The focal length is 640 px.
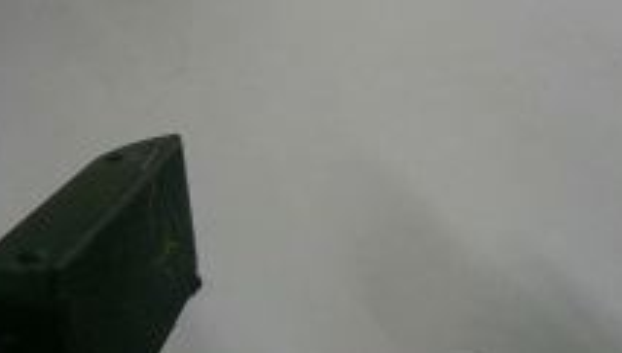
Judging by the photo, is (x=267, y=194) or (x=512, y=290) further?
(x=267, y=194)

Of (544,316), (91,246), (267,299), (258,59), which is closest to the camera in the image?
(91,246)

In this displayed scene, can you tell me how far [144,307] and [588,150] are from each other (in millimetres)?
106

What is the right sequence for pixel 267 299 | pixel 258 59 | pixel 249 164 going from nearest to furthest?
1. pixel 267 299
2. pixel 249 164
3. pixel 258 59

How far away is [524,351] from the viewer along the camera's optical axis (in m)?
0.12

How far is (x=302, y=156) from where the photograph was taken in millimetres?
167

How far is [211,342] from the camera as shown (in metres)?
0.15

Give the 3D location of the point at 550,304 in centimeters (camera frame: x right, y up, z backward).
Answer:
(5.0, -2.7, -12.6)

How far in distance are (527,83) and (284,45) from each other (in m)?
0.07

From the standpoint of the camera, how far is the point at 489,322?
0.422 feet

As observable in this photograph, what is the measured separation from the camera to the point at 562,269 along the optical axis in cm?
12.9

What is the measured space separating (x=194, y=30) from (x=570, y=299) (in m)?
0.14

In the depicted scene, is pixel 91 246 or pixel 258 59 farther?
pixel 258 59

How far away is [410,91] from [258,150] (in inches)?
1.70

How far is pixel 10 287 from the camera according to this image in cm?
7.0

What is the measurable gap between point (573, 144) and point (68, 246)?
0.12m

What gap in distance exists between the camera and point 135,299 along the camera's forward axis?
85 millimetres

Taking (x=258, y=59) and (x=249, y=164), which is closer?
(x=249, y=164)

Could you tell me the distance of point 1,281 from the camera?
70 millimetres

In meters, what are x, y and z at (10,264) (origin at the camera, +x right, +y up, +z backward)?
(-0.031, -0.009, -0.071)

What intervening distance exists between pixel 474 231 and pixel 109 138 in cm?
11.0

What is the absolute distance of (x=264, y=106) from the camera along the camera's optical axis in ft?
0.59

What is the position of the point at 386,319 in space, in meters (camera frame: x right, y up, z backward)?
(0.017, -0.031, -0.136)
